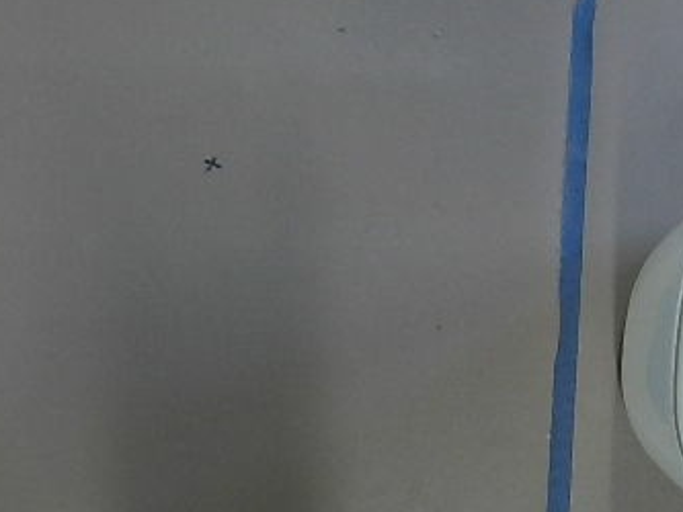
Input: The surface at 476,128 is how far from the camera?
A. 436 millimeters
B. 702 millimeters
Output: A.
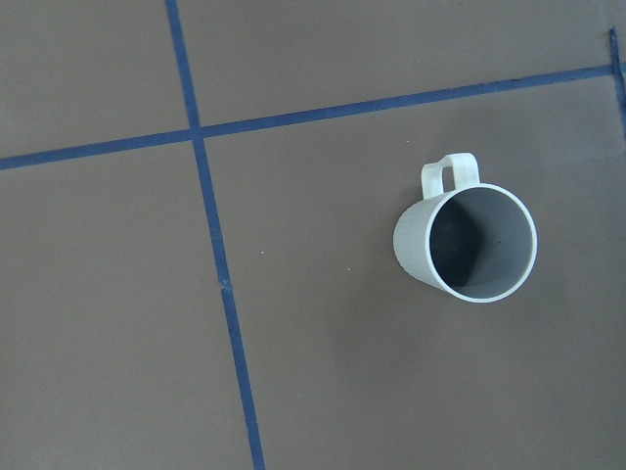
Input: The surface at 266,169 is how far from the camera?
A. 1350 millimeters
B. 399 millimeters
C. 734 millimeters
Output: B.
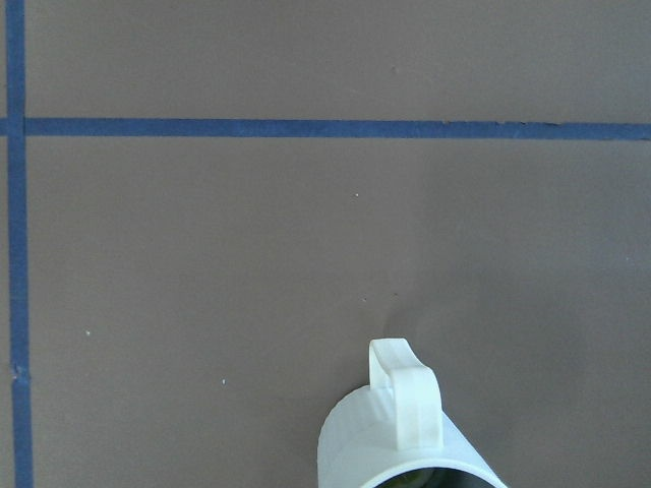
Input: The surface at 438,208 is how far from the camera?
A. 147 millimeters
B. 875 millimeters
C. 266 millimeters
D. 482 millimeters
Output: C.
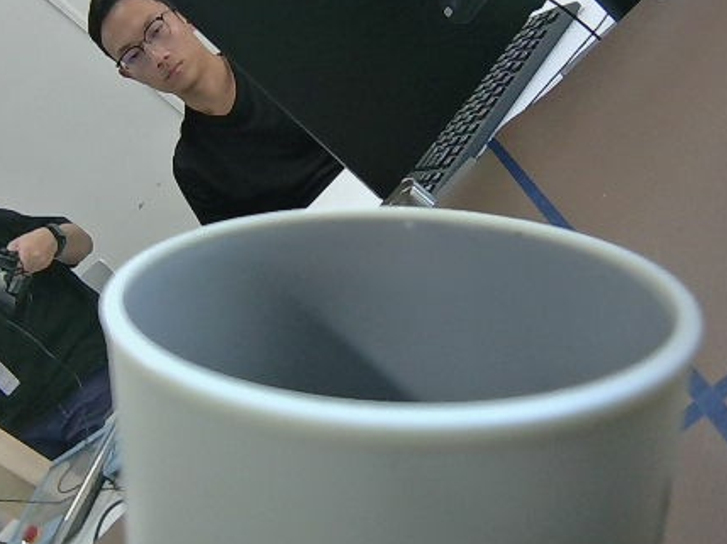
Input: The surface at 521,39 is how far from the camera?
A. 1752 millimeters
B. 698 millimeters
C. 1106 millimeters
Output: C.
